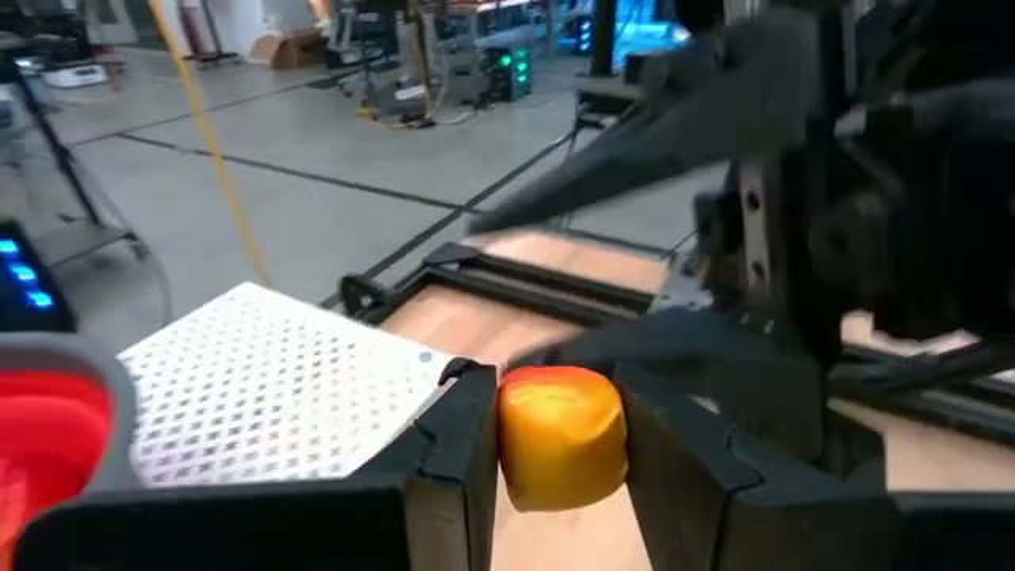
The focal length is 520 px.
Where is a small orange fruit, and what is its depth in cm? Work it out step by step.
Location: (559, 436)
Edge pixels: (563, 367), (563, 509)
Apparent size = 509 - 367 = 142 px
Actual size ≈ 2.6 cm
Depth = focal length × actual size / apparent size = 520 × 2.6 / 142 = 9.5 cm
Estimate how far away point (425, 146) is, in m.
3.849
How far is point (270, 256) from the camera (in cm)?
253.5
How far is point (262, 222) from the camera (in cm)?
287.2
